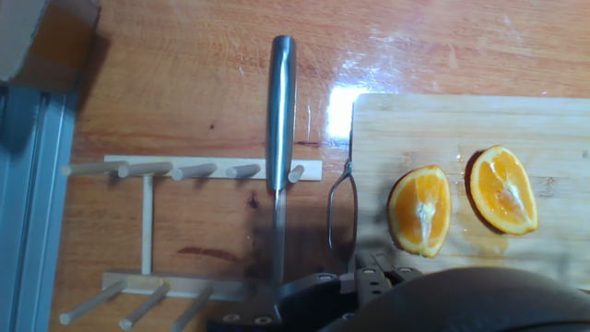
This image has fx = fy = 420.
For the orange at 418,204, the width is 5.4 centimetres.
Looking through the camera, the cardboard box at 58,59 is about 38.1 centimetres away.
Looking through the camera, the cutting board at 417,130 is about 39.0 centimetres away.
